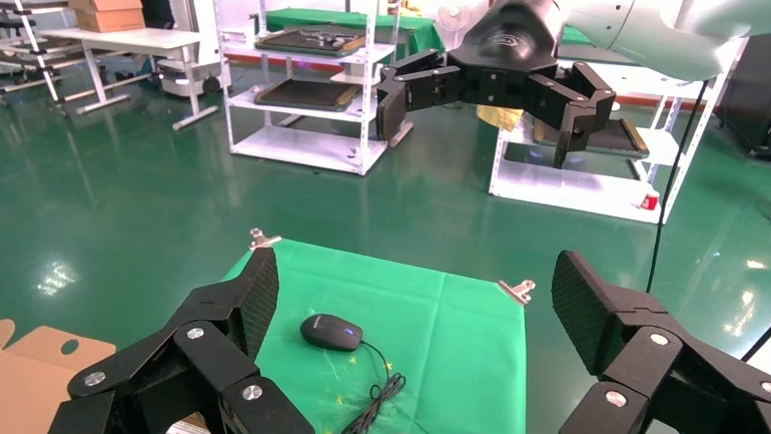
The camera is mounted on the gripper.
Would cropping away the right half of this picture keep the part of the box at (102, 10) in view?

Yes

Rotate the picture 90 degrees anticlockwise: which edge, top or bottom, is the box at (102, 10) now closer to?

Bottom

